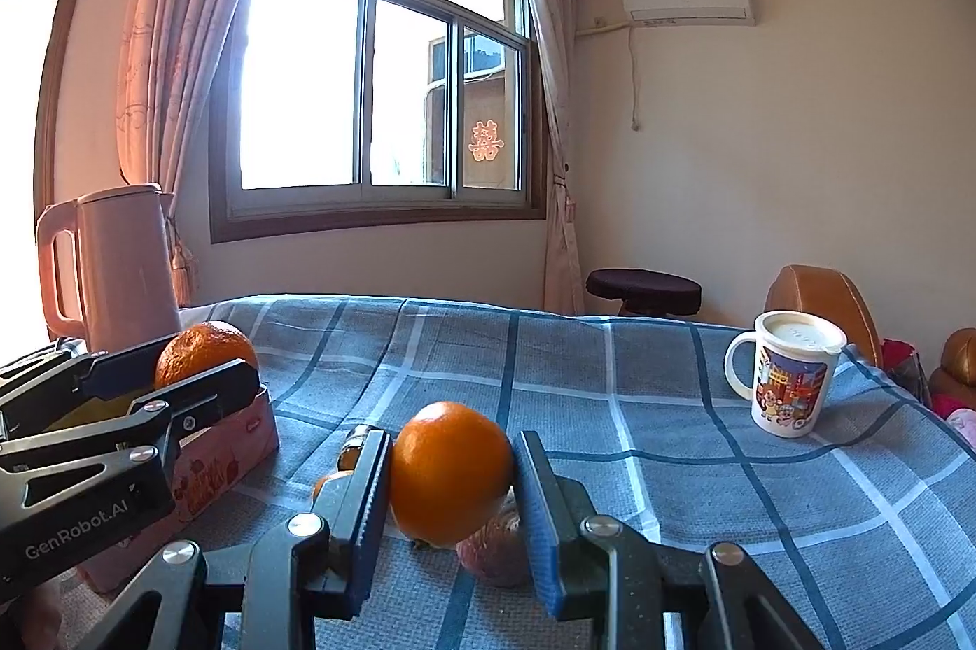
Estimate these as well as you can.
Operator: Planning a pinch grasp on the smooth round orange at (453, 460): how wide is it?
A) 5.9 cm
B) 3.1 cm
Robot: B
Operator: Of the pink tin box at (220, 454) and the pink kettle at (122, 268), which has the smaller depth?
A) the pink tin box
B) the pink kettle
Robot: A
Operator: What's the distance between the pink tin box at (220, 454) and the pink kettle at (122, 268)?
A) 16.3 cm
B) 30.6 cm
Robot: B
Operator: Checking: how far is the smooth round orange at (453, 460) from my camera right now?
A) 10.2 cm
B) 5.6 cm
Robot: A
